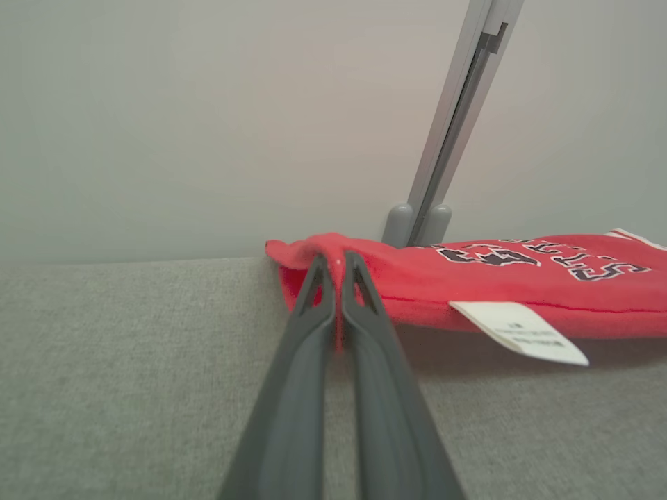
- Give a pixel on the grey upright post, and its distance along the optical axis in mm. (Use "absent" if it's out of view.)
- 458,119, 464mm
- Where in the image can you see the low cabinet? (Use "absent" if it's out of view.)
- absent
